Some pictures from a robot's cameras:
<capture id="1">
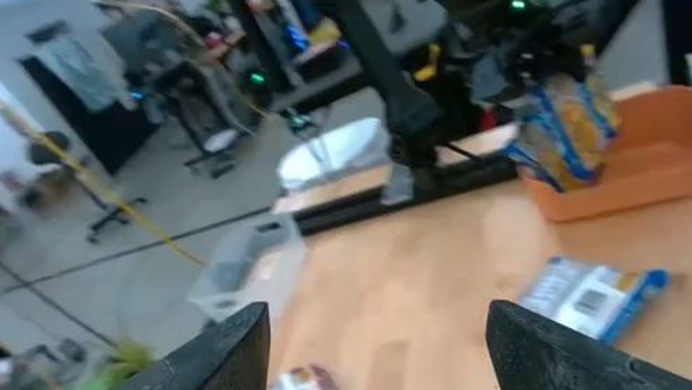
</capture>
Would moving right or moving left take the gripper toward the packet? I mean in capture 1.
Right
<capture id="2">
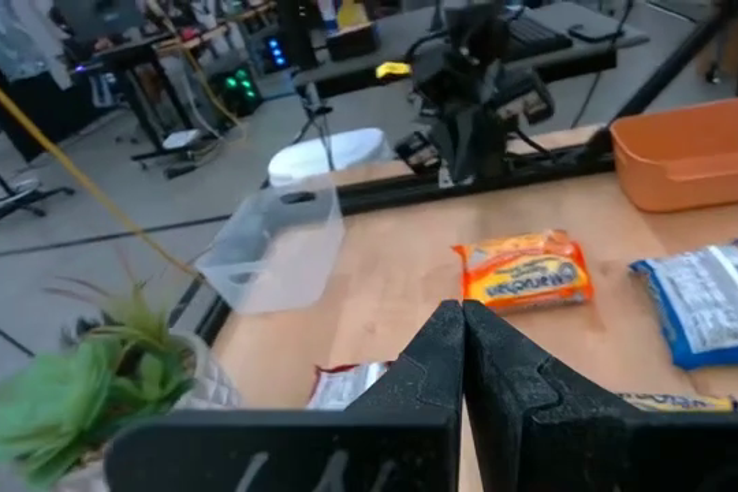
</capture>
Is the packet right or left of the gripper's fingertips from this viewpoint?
Right
